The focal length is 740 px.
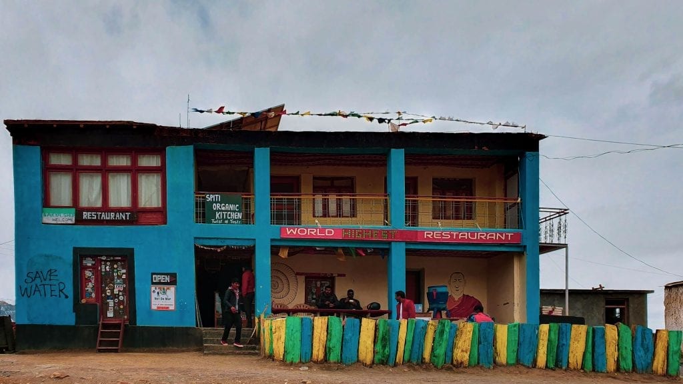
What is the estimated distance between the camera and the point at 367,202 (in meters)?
23.1

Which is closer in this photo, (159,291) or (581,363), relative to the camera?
(581,363)

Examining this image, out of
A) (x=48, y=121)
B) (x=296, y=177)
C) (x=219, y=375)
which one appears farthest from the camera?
(x=296, y=177)

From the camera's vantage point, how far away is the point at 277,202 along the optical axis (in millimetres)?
22578

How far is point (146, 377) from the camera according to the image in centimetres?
1372

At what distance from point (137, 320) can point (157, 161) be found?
4.33m

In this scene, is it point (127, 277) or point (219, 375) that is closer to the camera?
point (219, 375)

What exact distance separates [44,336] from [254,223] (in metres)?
6.23

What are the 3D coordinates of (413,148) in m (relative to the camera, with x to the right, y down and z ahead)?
(2.08, -1.25, 21.20)

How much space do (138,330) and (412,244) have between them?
7945 millimetres

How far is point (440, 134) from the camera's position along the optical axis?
2108cm

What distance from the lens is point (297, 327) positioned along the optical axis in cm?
1500

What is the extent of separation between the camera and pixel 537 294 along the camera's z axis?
69.5ft

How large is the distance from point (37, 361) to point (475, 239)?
12.0 m

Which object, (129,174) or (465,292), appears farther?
(465,292)

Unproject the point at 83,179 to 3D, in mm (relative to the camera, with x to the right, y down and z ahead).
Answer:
(-7054, -338, 20203)

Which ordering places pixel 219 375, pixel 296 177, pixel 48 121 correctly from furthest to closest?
pixel 296 177 > pixel 48 121 > pixel 219 375

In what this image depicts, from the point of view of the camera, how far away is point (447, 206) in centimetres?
2362

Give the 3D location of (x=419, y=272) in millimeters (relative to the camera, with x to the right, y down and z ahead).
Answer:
(2592, 2658, 24422)

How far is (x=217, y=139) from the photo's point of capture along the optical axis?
66.9 ft

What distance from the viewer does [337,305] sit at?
21.7 metres

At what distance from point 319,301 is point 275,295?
2.02 m

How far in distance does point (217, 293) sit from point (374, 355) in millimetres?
9494
